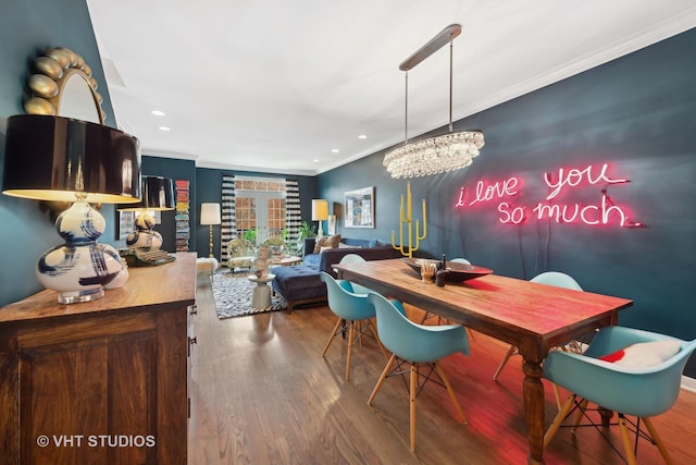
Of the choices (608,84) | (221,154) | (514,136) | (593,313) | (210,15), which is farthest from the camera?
(221,154)

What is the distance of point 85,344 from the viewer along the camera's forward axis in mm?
863

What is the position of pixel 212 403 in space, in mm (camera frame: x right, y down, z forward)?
(-911, 1148, 1805)

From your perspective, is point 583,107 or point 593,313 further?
point 583,107

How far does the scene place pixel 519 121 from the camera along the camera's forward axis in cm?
292

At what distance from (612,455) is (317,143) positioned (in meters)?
4.94

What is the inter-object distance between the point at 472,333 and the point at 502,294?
4.78 feet

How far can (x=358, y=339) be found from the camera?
271cm

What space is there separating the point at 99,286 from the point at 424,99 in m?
3.34

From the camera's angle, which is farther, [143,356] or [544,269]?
[544,269]

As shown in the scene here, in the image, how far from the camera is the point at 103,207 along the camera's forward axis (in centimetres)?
209

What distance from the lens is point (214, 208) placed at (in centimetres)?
629

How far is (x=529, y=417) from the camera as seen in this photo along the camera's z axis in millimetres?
1205

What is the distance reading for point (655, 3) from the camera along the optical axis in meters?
1.77

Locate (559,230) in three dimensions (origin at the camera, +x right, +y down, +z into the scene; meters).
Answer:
(2.03, -0.02, 2.58)

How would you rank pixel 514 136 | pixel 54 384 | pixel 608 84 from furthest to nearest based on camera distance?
pixel 514 136
pixel 608 84
pixel 54 384

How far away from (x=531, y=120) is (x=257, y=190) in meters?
6.37

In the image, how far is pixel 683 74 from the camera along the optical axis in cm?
191

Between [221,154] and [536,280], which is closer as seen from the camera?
[536,280]

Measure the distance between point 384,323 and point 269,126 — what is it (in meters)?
3.54

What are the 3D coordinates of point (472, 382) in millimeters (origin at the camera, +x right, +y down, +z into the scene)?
(954, 1149, 2055)

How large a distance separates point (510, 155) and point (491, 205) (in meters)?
0.58

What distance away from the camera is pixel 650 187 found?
81.4 inches
